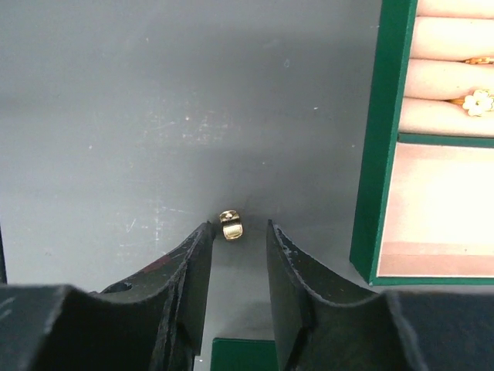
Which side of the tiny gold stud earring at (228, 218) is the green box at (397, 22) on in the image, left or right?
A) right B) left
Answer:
A
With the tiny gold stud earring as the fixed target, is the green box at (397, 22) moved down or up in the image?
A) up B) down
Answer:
B
